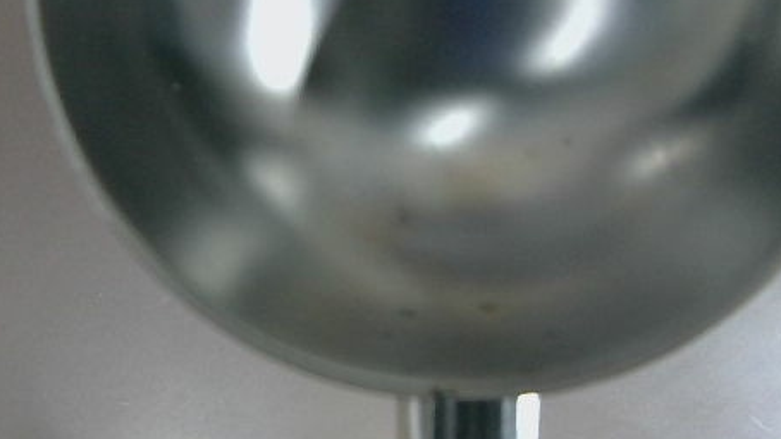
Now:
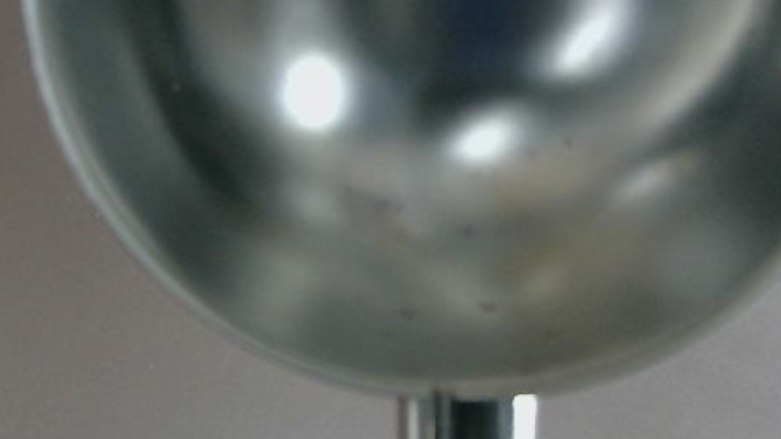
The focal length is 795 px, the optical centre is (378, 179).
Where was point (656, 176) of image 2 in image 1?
moved
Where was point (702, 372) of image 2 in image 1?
hidden
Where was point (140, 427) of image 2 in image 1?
[78, 342]
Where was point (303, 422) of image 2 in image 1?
[224, 348]
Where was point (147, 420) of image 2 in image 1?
[85, 337]
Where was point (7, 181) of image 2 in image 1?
out of view
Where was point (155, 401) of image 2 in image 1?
[96, 321]
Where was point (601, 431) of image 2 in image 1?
hidden
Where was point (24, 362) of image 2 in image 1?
out of view
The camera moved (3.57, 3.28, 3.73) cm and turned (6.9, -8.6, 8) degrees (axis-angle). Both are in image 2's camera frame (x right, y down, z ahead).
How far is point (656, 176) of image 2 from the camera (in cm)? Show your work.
Same point in image 1: it moved, so can't triangulate
Depth ~ 18.2 cm
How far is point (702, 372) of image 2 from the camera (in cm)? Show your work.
Same point in image 1: hidden, so can't triangulate
Depth ~ 51.7 cm
